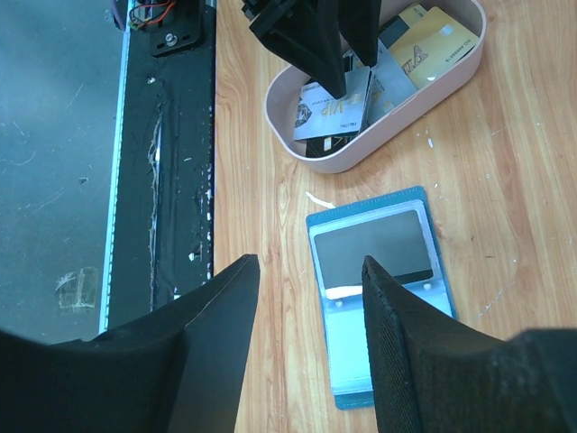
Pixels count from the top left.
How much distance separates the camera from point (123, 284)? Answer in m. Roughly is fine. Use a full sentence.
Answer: The distance between the lens and point (123, 284) is 0.41 metres.
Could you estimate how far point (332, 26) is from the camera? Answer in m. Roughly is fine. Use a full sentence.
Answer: Seen from the camera, point (332, 26) lies at a depth of 0.25 metres.
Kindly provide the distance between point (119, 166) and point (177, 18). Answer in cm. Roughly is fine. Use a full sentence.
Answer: The direct distance between point (119, 166) and point (177, 18) works out to 19 centimetres.
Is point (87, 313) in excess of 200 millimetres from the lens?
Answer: yes
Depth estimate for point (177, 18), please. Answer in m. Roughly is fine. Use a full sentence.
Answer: Point (177, 18) has a depth from the camera of 0.47 metres.
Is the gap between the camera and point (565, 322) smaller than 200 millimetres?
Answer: no
